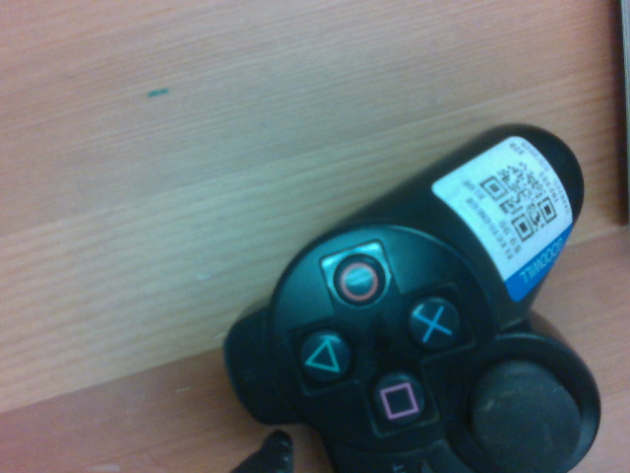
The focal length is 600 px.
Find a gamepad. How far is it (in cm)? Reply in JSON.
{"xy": [389, 297], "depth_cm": 11.6}
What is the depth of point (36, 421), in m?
0.156
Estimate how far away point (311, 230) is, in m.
0.160
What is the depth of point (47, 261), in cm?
15.6
